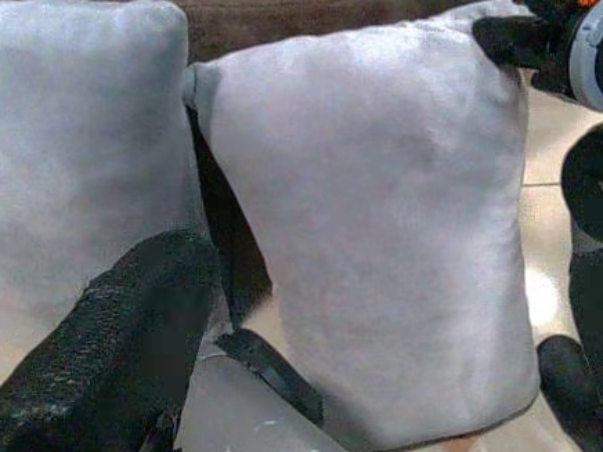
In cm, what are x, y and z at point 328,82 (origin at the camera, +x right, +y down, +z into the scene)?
(1.8, -9.6, 37.5)

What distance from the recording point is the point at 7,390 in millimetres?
63

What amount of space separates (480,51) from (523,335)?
0.28 m

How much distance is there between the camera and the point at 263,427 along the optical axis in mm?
216

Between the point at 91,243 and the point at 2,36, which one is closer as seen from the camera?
the point at 2,36

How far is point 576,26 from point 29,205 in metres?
0.36

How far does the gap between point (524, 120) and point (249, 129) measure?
0.20 metres

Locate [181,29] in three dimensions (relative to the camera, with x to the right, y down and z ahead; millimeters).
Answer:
(-70, -116, 339)

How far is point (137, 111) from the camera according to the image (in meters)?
0.36

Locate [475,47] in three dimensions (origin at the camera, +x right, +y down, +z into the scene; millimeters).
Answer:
(117, -120, 372)

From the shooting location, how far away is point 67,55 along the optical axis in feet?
1.08

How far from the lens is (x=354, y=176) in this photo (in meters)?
0.40

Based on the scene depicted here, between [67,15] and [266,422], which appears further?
[67,15]

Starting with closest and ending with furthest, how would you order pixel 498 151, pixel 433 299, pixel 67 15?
pixel 67 15, pixel 498 151, pixel 433 299

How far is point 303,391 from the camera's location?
0.34 m

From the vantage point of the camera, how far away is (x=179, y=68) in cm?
35.3

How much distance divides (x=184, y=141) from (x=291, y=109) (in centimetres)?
7.9

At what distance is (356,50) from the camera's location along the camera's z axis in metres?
0.37

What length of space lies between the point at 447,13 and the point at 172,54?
0.656 feet

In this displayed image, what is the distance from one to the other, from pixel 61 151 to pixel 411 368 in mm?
331

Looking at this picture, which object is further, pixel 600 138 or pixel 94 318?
pixel 600 138

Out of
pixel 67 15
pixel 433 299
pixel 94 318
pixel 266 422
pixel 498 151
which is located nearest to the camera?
pixel 94 318

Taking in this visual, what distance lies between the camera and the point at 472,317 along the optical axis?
47.1cm
